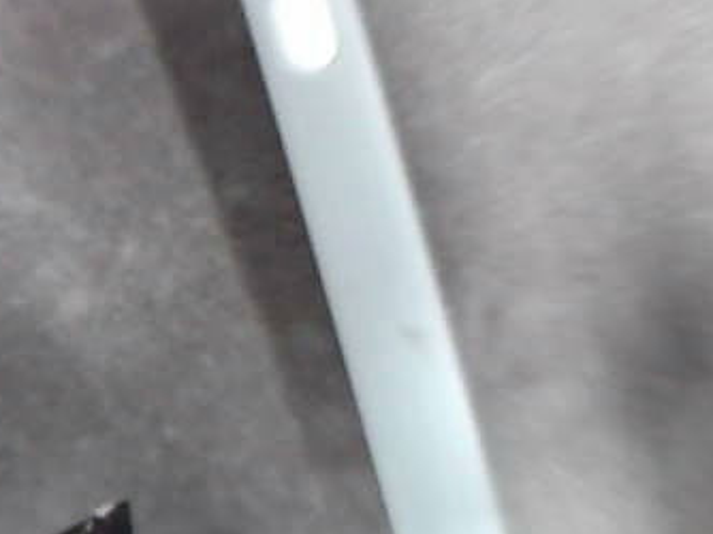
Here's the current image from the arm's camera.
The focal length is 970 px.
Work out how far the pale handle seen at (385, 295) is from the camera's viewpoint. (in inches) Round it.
7in
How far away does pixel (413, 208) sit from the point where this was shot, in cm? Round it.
19cm
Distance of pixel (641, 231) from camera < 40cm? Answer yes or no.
yes
